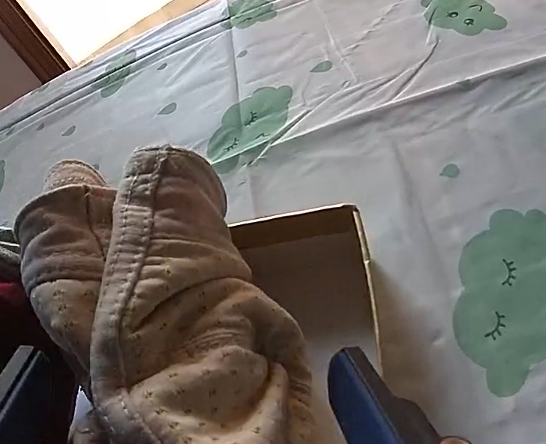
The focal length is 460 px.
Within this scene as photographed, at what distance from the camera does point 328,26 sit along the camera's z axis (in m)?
0.290

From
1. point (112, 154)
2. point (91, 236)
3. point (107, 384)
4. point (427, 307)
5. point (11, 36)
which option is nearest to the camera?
point (107, 384)

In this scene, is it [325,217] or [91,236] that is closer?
[91,236]

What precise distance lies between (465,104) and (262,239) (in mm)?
121

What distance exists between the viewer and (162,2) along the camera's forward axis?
2392 mm

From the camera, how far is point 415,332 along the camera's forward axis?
15.3cm

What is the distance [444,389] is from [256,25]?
282 mm

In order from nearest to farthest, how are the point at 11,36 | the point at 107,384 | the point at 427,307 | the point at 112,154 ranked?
the point at 107,384, the point at 427,307, the point at 112,154, the point at 11,36

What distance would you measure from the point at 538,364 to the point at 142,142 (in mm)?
253

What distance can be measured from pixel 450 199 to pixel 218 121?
0.146m

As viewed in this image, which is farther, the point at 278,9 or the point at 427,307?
the point at 278,9

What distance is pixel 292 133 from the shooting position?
23.7 cm

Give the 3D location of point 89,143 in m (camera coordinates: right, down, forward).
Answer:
(-0.132, -0.058, 0.315)

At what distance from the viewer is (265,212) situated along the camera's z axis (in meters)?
0.210

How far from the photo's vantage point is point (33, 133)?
36.6 centimetres

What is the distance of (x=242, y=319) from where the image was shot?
11.6 cm

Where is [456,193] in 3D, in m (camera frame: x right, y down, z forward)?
(0.076, -0.012, 0.180)

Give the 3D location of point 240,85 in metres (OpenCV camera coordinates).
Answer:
(-0.019, -0.086, 0.284)

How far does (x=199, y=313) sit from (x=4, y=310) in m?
0.073

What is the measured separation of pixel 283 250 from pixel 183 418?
0.091 m

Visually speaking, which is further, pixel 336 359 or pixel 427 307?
pixel 427 307

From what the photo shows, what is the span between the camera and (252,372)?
0.355 feet

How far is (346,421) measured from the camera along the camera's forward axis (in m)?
0.105
